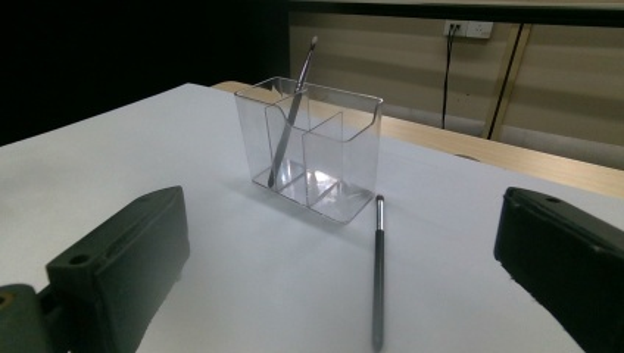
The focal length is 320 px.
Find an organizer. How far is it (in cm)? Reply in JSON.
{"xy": [324, 177], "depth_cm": 27.1}
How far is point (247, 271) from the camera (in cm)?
25.2
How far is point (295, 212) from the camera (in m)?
0.31
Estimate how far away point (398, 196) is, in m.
0.32
